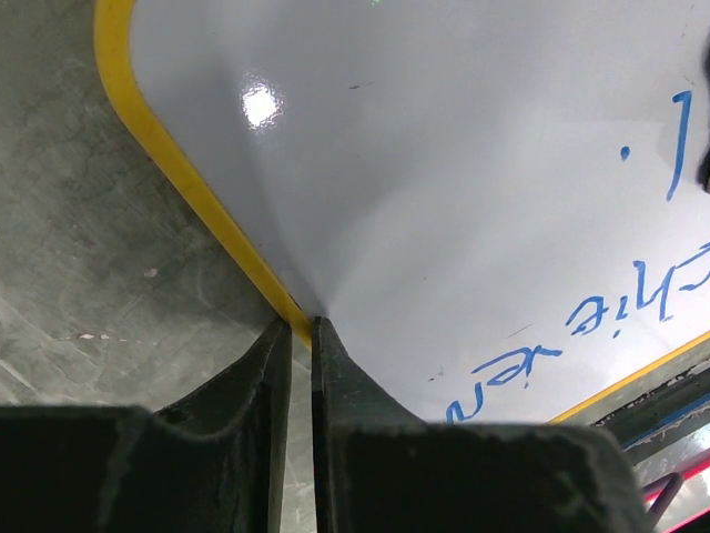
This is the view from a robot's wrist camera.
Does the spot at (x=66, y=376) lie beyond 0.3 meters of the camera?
no
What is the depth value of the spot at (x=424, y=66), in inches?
Maybe 4.4 inches.
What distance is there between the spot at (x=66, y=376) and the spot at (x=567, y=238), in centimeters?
I get 16.7 centimeters.
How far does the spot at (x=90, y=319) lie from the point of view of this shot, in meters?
It's 0.121 meters away.
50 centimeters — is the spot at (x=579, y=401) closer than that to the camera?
yes
